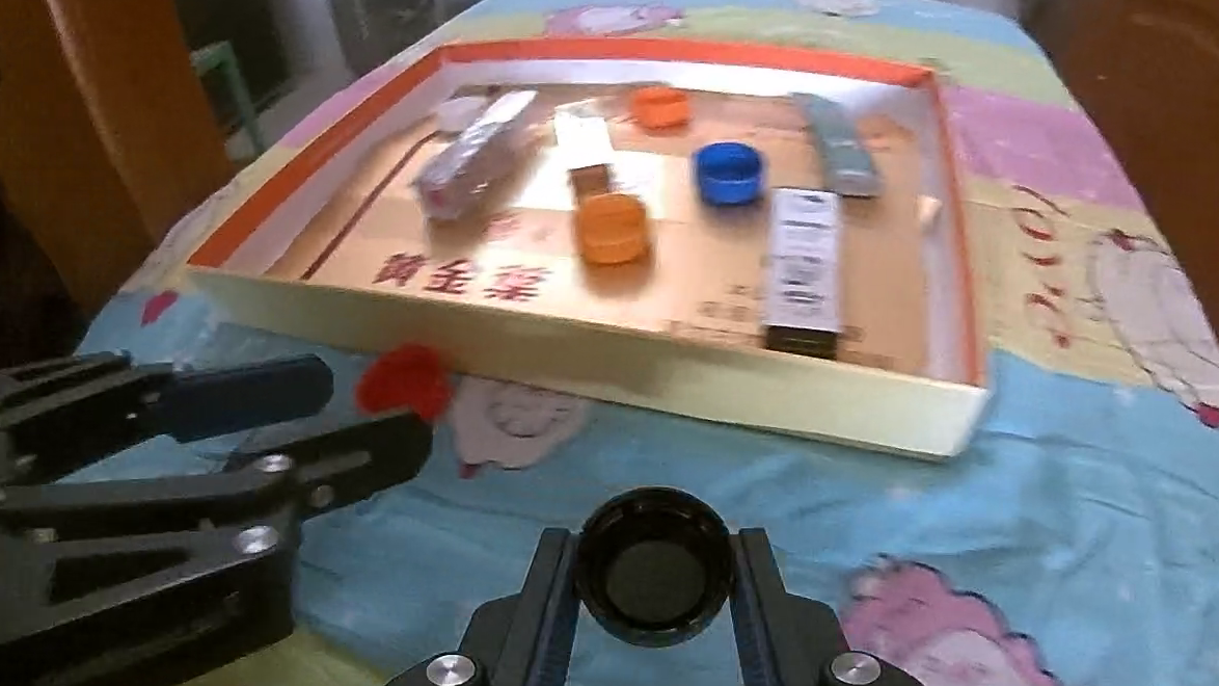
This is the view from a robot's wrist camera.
### Before I do anything, I need to know how wide the blue cap at column 725, row 168 is. I need it in millimetres. Number only.
28

### I'd like to know which is nearer the camera: the blue cap at column 725, row 168 or the shallow orange-rimmed box at column 529, row 314.
shallow orange-rimmed box

